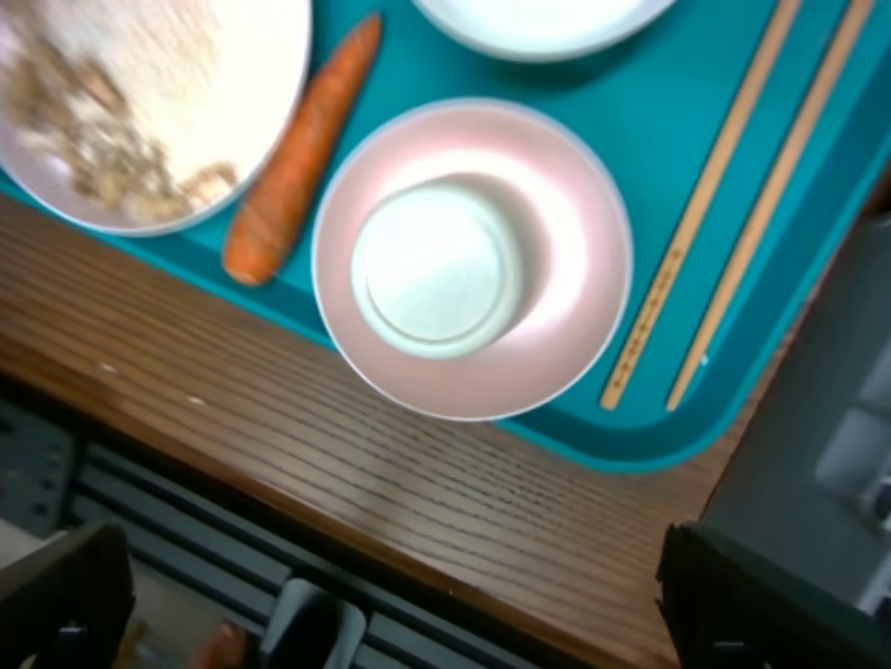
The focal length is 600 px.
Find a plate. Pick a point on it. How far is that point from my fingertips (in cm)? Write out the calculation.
Where the fingertips would meet: pixel (394, 553), depth: about 9.5 cm
Plate: pixel (485, 140), depth: about 22.1 cm
Ahead = object depth - fingertip depth = 22.1 - 9.5 = 12.6 cm
Right of the fingertips: about 3.3 cm
Down from the fingertips: about -10.5 cm
Distance = sqrt(ahead^2 + right^2 + down^2) = sqrt(12.6^2 + 3.3^2 + (-10.5)^2) = 16.7 cm
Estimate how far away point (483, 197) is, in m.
0.18
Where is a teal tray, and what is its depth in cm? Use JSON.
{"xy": [643, 95], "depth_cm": 24.5}
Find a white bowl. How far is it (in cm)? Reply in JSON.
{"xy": [531, 30], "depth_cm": 21.4}
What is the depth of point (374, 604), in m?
0.30
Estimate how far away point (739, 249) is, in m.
0.24
